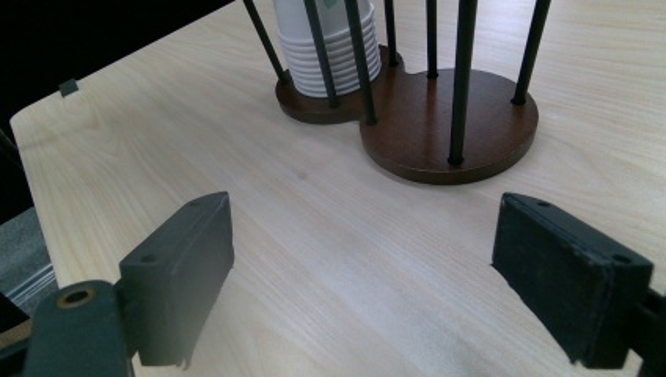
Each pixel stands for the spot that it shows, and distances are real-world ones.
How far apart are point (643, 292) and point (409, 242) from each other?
0.110 m

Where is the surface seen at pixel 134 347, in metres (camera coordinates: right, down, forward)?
(-0.039, 0.031, 0.066)

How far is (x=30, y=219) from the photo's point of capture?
133.7 cm

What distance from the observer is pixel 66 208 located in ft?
0.835

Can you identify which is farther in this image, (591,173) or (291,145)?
(291,145)

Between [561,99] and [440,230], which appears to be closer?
[440,230]

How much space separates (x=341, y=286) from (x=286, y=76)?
197mm

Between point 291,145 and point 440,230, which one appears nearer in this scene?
point 440,230

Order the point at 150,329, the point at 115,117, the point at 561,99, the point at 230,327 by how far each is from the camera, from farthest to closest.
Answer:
1. the point at 115,117
2. the point at 561,99
3. the point at 230,327
4. the point at 150,329

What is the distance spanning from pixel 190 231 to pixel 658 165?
0.217 m

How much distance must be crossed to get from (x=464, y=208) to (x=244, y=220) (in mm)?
125

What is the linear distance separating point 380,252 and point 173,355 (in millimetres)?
117

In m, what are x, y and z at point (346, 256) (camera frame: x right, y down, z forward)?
(0.007, 0.035, 0.173)

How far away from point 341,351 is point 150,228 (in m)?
0.149

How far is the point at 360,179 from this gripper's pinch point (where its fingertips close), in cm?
9.6

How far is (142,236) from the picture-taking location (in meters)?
0.216

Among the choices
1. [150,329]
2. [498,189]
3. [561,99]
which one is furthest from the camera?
[561,99]

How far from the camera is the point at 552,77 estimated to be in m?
0.234

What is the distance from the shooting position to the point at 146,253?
0.067 metres

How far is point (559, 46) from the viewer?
25.8cm

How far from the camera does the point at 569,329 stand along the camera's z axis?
71 mm

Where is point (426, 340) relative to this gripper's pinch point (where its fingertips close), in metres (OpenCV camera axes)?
(0.029, 0.055, 0.025)

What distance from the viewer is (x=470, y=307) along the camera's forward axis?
14.3 centimetres

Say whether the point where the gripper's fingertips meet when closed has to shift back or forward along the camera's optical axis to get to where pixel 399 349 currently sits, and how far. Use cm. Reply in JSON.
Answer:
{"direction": "forward", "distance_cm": 2.5}

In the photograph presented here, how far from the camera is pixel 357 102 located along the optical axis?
0.246 meters

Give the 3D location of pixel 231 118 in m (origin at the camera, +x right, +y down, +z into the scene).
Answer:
(-0.086, -0.059, 0.292)

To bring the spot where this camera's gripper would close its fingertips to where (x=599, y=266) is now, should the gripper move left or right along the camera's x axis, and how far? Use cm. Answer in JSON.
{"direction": "right", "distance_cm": 4.0}
